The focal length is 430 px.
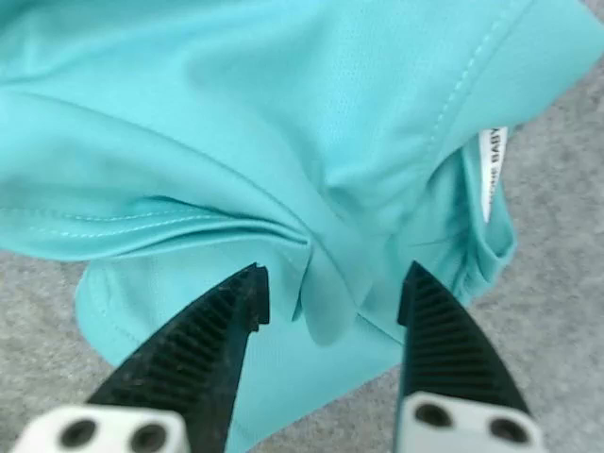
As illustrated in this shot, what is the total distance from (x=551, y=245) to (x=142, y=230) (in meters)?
0.15

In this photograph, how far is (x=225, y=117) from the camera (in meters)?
0.12

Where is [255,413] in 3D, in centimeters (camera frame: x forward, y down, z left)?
(19.4, 8.7, 1.9)

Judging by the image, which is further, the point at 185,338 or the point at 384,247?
the point at 384,247

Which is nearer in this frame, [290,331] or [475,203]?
[475,203]

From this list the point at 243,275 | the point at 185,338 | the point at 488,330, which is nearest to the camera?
the point at 185,338

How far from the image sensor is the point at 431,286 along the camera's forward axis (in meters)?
0.12

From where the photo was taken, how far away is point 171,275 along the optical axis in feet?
0.51

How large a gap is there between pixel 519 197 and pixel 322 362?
10.2 cm

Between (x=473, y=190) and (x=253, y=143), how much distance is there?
7.4cm

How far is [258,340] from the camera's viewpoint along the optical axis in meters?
0.18

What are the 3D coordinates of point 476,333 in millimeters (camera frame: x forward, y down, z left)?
(97, 25, -40)

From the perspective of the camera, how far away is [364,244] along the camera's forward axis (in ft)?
0.48

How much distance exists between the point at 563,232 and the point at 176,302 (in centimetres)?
15.2

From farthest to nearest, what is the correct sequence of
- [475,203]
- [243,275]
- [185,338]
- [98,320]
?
[98,320], [475,203], [243,275], [185,338]

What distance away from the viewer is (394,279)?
158 mm

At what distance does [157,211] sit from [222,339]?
5.7 cm

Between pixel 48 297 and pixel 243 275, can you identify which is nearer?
pixel 243 275

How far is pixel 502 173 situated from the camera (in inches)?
6.19

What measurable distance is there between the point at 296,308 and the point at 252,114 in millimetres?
75

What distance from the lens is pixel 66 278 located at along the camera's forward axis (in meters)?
0.16

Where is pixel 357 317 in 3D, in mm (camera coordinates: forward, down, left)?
(166, 37, -23)

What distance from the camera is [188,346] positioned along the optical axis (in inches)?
3.73
